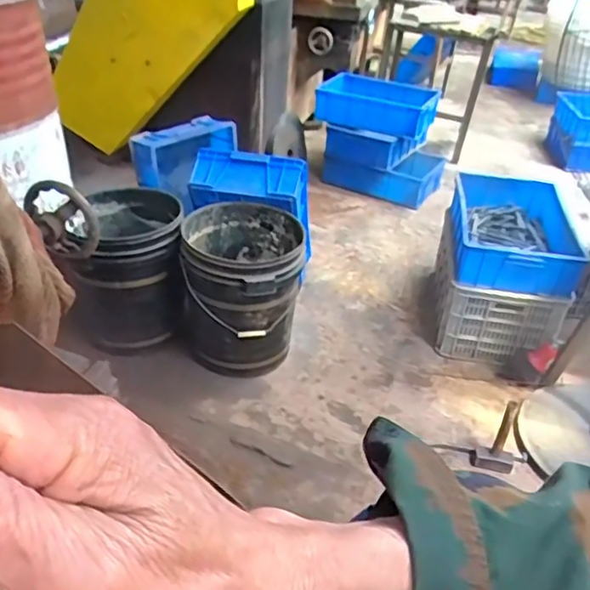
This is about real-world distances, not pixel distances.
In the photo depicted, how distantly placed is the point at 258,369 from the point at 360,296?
2.267 feet

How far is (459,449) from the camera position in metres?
1.731

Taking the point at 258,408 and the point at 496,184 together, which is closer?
the point at 258,408

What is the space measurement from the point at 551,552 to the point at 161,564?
0.170 metres

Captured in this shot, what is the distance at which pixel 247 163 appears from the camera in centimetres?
202.2

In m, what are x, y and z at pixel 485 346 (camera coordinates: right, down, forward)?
(0.656, 0.177, 2.043)

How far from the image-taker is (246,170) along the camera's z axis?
200.6 centimetres

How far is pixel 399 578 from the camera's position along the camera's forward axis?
0.688ft

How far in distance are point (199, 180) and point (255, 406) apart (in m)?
0.762

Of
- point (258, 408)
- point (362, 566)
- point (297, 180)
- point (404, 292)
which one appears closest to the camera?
point (362, 566)

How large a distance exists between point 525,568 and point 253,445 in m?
1.469

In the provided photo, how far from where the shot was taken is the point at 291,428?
1.716 m

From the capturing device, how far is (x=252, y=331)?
1.838 m

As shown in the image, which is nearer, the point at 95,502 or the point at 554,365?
the point at 95,502

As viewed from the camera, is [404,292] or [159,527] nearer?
[159,527]

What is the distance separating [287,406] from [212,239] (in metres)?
0.636

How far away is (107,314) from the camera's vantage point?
192.2 cm

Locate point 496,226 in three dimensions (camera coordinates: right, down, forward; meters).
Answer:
(0.738, -0.251, 2.182)

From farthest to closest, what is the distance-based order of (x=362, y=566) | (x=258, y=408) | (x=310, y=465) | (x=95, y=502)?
(x=258, y=408), (x=310, y=465), (x=362, y=566), (x=95, y=502)

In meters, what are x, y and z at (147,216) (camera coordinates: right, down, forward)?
(-0.529, -0.282, 2.131)

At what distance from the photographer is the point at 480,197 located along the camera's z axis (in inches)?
85.43

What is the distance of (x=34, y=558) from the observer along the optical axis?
0.136 meters

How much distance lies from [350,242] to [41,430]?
2.715m
